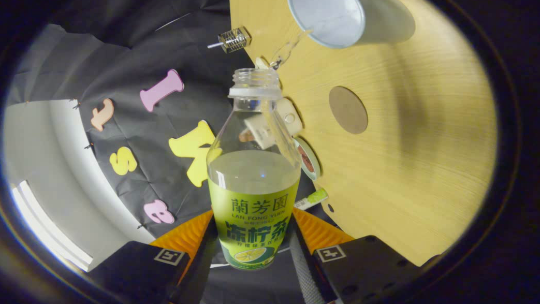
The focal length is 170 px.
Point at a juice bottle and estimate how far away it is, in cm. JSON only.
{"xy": [253, 162], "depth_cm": 8.4}
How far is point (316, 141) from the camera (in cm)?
54.1
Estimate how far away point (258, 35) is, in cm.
45.6
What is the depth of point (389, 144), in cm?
21.2
